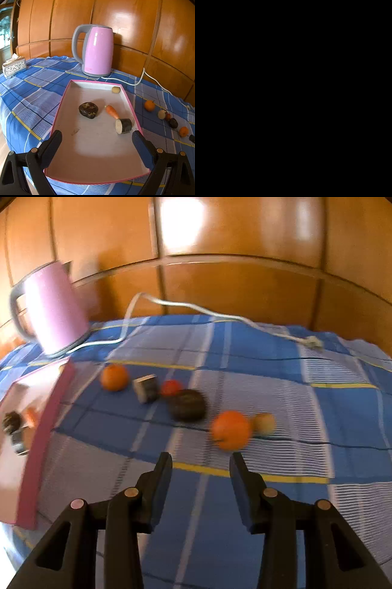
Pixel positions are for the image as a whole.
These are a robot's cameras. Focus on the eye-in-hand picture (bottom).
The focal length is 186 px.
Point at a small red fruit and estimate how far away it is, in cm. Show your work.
Location: (170, 387)
Edge pixels: (161, 389), (182, 386)
Apparent size = √((182 - 161)² + (389 - 386)²) = 21 px
Physical size ≈ 2.7 cm
Distance = focal length · physical size / apparent size = 186 · 2.7 / 21 = 23.9 cm
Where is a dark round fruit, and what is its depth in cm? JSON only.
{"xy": [187, 404], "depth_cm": 20.1}
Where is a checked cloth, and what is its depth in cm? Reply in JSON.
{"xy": [265, 366], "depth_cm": 27.9}
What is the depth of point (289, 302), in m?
0.362
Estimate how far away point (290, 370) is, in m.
0.271
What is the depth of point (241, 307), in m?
0.403
